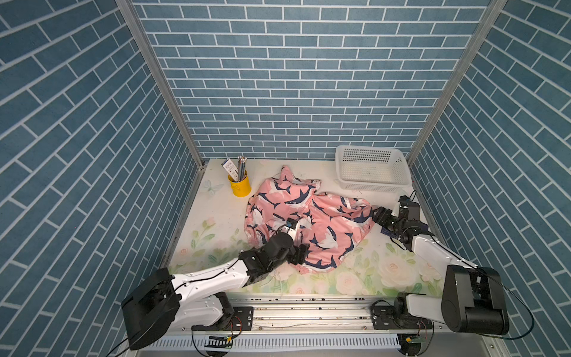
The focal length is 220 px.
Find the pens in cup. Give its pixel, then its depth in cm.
(241, 160), 99.8 cm
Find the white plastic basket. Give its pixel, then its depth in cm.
(364, 168), 121.4 cm
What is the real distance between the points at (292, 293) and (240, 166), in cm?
57.9
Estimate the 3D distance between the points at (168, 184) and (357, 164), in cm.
94.5
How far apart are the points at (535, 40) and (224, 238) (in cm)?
120.9
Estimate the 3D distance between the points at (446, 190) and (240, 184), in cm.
91.8
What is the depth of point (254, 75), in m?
0.89
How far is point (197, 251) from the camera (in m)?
0.91
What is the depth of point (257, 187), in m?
1.11
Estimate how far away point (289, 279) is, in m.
0.84
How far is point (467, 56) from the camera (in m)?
0.82
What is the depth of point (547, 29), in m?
0.58
